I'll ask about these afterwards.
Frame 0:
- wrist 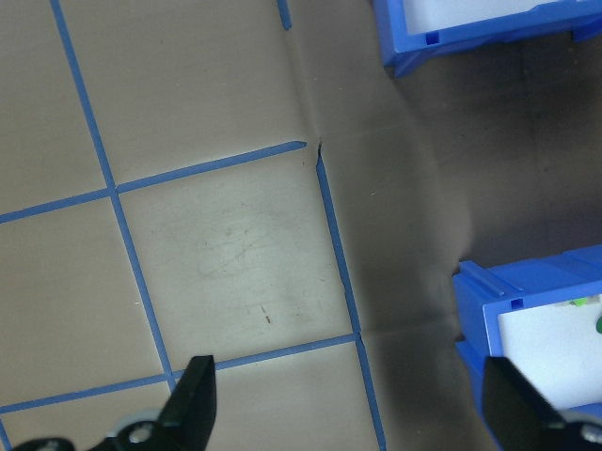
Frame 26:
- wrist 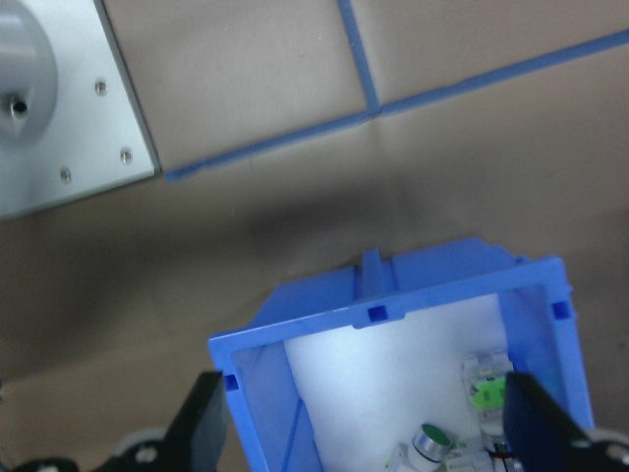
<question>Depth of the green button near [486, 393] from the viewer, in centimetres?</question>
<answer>34cm</answer>
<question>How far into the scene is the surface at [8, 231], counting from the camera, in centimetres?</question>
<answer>40cm</answer>
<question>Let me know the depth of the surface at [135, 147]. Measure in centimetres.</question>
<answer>37cm</answer>
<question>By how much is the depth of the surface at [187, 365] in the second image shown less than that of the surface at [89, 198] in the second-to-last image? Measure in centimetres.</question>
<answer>10cm</answer>
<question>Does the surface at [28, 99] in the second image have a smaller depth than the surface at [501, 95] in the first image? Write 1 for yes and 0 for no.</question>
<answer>1</answer>
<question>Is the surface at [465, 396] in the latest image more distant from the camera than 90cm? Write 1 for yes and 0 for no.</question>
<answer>0</answer>
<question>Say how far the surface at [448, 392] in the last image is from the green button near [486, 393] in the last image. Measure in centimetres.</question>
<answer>3cm</answer>
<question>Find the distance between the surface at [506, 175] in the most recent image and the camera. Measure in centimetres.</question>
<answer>35cm</answer>
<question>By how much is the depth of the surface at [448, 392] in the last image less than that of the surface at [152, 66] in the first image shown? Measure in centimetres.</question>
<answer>12cm</answer>
